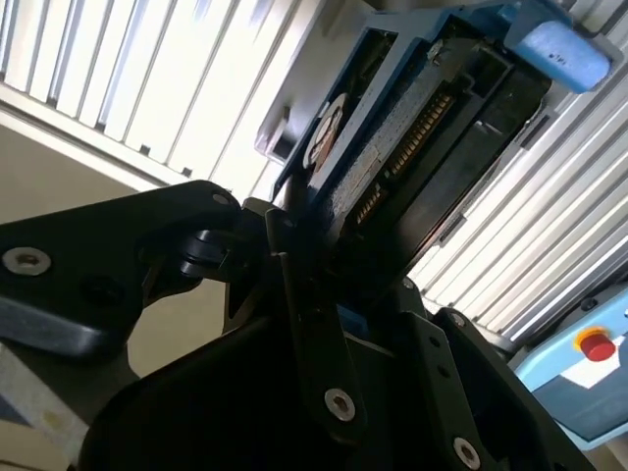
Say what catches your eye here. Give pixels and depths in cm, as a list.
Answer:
- disk [412, 128]: 10.1 cm
- red button [593, 346]: 39.3 cm

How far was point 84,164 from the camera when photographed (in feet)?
1.149

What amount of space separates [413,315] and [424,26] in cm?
8.3

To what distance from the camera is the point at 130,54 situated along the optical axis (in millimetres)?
307

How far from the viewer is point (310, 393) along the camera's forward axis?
2.59 inches

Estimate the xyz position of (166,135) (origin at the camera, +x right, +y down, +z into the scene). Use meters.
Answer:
(-0.128, -0.086, 0.341)

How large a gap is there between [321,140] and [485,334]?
384 millimetres

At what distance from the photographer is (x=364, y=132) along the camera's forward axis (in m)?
0.127

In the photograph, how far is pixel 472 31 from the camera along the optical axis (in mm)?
100

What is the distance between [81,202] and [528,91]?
0.393 m

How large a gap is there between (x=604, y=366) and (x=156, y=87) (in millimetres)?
550

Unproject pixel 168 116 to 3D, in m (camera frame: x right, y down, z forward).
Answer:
(-0.123, -0.100, 0.332)

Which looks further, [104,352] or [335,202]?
[335,202]

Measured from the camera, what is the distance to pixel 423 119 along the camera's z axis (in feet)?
0.327

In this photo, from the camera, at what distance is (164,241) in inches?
3.68

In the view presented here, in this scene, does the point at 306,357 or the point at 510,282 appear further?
the point at 510,282

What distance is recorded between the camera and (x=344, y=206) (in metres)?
0.116

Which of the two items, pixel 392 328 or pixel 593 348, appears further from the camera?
pixel 593 348
